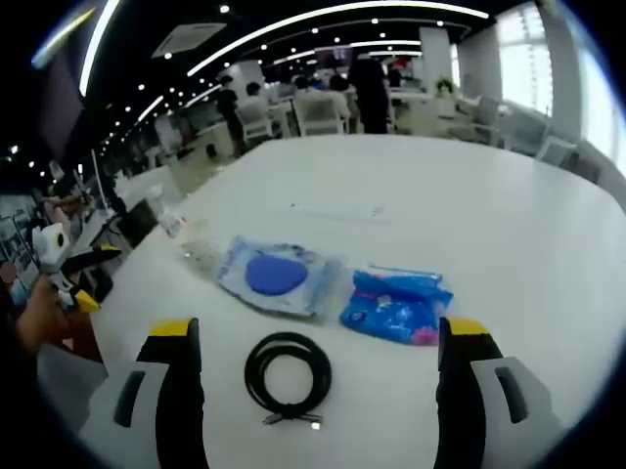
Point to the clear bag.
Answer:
[276,277]

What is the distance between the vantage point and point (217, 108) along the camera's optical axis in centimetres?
280.3

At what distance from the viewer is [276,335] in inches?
9.24

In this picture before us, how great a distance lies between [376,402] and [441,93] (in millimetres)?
3225

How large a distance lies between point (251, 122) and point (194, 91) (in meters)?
3.123

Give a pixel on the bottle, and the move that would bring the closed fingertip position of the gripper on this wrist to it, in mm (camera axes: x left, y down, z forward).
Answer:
(166,218), offset (320, -80, 217)

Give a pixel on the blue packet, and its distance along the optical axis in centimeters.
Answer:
(395, 305), 22.4 centimeters

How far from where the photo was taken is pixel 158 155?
12.095 feet

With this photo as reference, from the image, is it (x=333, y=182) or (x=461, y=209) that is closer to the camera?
(x=461, y=209)

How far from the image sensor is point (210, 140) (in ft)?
13.743

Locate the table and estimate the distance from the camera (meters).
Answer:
[441,194], 0.409 meters

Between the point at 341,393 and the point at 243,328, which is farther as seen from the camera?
the point at 243,328

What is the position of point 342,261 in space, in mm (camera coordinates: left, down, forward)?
(-40, 49, 326)

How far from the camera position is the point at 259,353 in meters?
0.226

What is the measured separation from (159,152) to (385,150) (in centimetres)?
528.8

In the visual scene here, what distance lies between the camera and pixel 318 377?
18.7 centimetres

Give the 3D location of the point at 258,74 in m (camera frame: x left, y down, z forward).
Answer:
(1.457, -3.877, 3.936)

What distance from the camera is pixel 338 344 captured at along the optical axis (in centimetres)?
22.4

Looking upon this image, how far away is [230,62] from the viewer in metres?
3.484

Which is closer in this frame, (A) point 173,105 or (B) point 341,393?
(B) point 341,393

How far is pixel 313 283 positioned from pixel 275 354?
11.4 cm

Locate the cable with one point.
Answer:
[287, 376]
